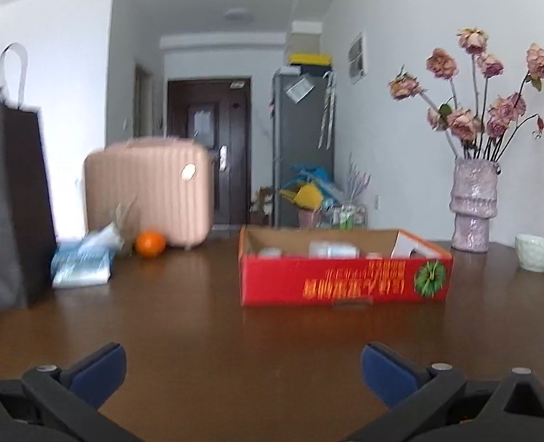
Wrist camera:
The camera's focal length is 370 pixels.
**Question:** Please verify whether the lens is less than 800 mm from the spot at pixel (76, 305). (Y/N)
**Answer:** Y

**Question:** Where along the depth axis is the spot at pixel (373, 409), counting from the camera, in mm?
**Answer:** Roughly 274 mm.

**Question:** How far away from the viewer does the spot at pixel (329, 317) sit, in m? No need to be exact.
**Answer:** Looks like 0.47 m.

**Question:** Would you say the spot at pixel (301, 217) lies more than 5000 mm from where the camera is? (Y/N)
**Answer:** N

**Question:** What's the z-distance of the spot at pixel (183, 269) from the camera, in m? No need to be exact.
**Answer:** Its depth is about 0.66 m.

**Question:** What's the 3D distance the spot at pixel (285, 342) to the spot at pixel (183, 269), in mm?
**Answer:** It's about 322 mm.

